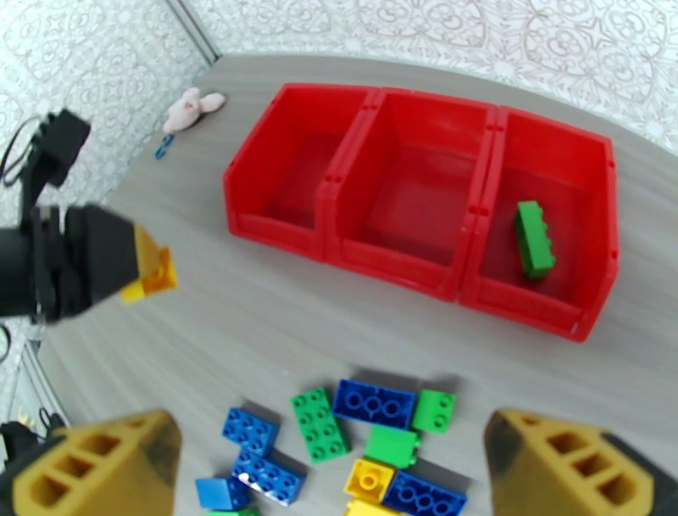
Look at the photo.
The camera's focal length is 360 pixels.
How far away does the red tray at (x=382, y=259) sit from the point where this was shot?
Answer: 0.292 m.
Compare the depth of the surface at (x=190, y=420) and the surface at (x=78, y=285). Which is farther?
Answer: The surface at (x=190, y=420).
hey which is further back, the surface at (x=144, y=120) or the surface at (x=590, y=315)
Answer: The surface at (x=144, y=120).
For the log: distance between the red tray at (x=382, y=259) and the surface at (x=78, y=285)?
Answer: 0.228 m.
